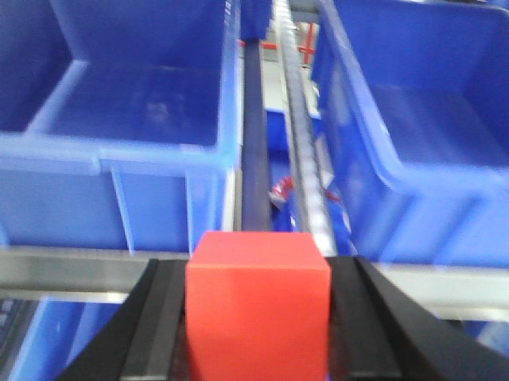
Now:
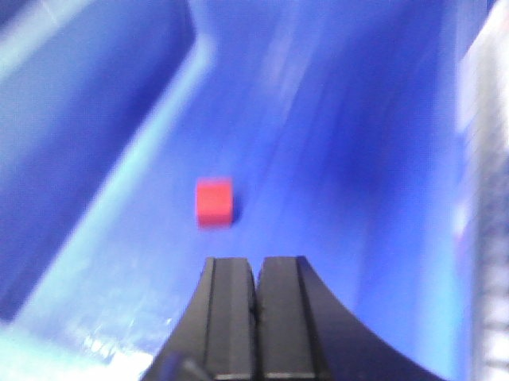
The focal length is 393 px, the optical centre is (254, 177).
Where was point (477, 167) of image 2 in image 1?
[288, 104]
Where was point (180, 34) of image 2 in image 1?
[57, 50]
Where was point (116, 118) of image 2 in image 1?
[18, 103]
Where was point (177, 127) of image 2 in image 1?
[68, 108]
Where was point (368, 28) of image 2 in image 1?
[193, 23]
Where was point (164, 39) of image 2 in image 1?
[45, 51]
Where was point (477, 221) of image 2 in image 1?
[292, 130]
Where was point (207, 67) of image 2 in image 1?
[84, 71]
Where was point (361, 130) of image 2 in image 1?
[207, 91]
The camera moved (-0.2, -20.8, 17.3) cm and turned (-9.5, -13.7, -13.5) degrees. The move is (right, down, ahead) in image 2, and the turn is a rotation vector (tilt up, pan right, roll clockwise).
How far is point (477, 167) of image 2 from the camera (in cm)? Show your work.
In image 1: (288, 104)
Lens distortion: small
Corrected for the turn = (288, 104) rotated by (9.5, 13.7, 13.5) degrees = (416, 51)
Disparity in y = 51 - 167 = -116 px
Pixels from centre = 51 - 177 = -126 px
Depth = (focal length * move down - pixels from centre * move ahead) / disparity = (393 * (-20.8) - (-126) * 17.3) / (-116) = (-8174.4 - (-2179.8)) / (-116) = -5994.6 / (-116) = 51.7 cm
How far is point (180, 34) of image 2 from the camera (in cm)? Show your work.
In image 1: (57, 50)
Lens distortion: small
Corrected for the turn = (57, 50) rotated by (9.5, 13.7, 13.5) degrees = (194, -46)
Disparity in y = -46 - 34 = -80 px
Pixels from centre = -46 - 177 = -223 px
Depth = (focal length * move down - pixels from centre * move ahead) / disparity = (393 * (-20.8) - (-223) * 17.3) / (-80) = (-8174.4 - (-3857.9)) / (-80) = -4316.5 / (-80) = 54.0 cm
